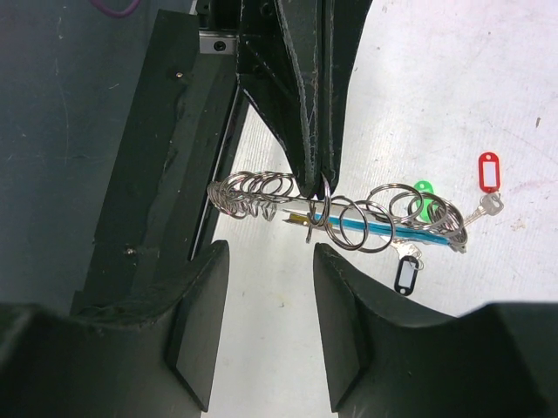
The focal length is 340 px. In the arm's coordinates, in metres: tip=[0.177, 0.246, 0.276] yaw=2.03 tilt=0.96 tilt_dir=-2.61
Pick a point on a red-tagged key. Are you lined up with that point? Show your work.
Red-tagged key: at (489, 163)
Going straight down, the gripper lands at: (297, 241)
Gap right in the picture ≈ 0.229 m
Gap up in the picture ≈ 0.093 m
Picture right, in the arm's axes = (cos(yaw), sin(yaw)) = (cos(2.03), sin(2.03)) = (-0.443, 0.896)
Picture up, in the arm's axes = (-sin(yaw), cos(yaw)) = (-0.896, -0.443)
Move = gap right × picture right + gap up × picture up = 0.229 × (-0.443, 0.896) + 0.093 × (-0.896, -0.443) = (-0.185, 0.164) m
New position = tip + move = (0.177, 0.246) + (-0.185, 0.164) = (-0.008, 0.410) m
Length of the move = √((-0.185)² + 0.164²) = 0.247 m
Lined up (within 0.02 m)? 0.247 ≥ 0.02, so no
